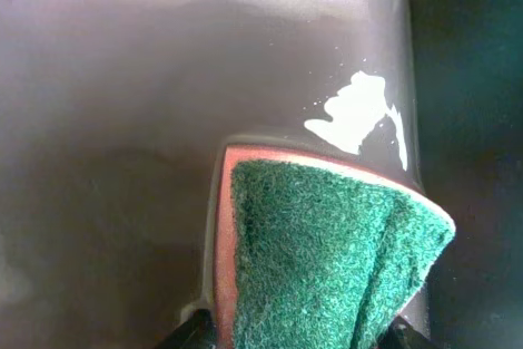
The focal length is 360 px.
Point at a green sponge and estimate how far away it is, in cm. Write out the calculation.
Location: (343, 241)
Endpoints: (236, 280), (422, 283)
Apparent size = sqrt((422 - 236)**2 + (283 - 280)**2) = 186 px
True size ~ 4.1 cm
Depth = focal length * true size / apparent size = 360 * 4.1 / 186 = 7.9 cm
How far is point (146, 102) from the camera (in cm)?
8.6
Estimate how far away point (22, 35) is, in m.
0.08
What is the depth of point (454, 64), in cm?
7.9
